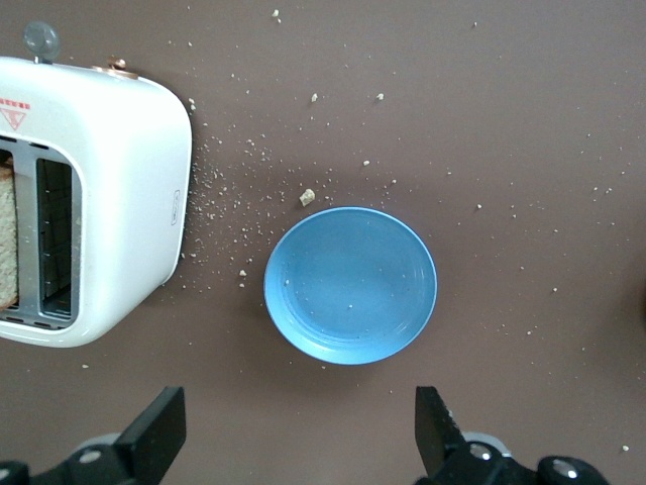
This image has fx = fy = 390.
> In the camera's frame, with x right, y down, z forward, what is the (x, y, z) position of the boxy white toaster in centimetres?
(-15.9, -7.4, 26.7)
